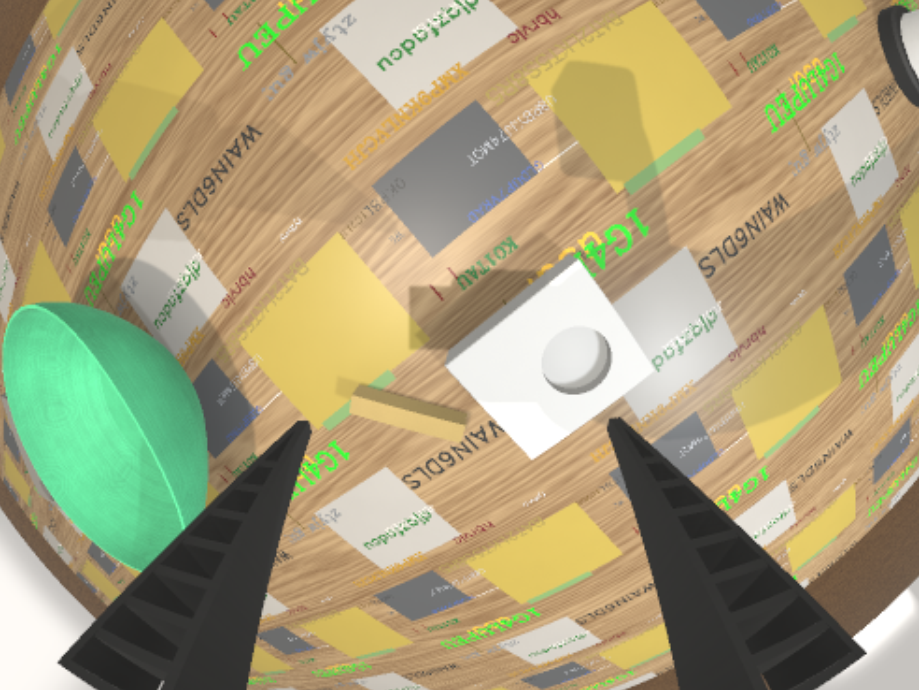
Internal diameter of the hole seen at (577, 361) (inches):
1.4
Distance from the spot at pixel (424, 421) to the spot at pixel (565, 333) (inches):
3.4
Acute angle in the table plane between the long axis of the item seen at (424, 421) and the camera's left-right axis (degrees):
14
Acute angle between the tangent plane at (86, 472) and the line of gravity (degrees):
25
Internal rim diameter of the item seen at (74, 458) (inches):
7.5
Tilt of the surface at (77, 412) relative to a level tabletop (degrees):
58
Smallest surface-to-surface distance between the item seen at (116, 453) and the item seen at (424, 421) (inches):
3.7
